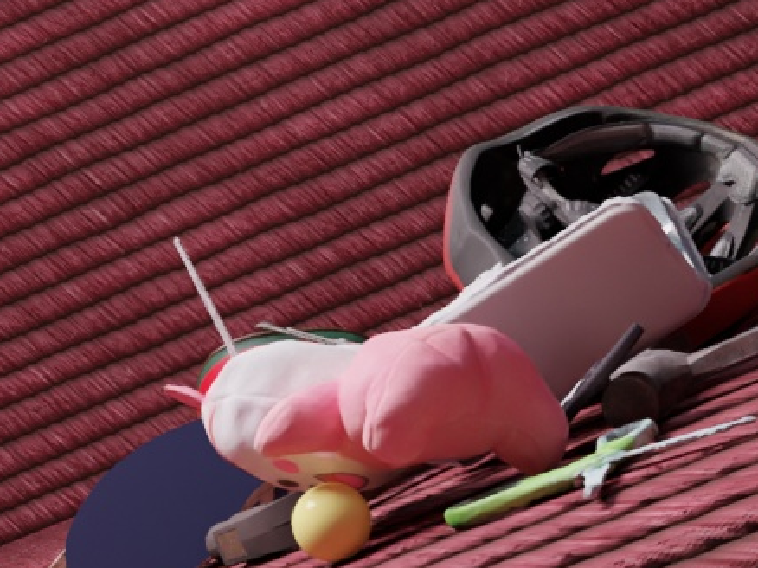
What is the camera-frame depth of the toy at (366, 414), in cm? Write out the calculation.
Edge pixels: (204, 430), (556, 396)
Real size across the view: about 18.9 cm
Apparent size = sqrt((556 - 204)^2 + (430 - 396)^2) = 354 px
Focal length: about 1590 px
Depth = focal length * real size / apparent size = 1590 * 18.9 / 354 = 84.9 cm
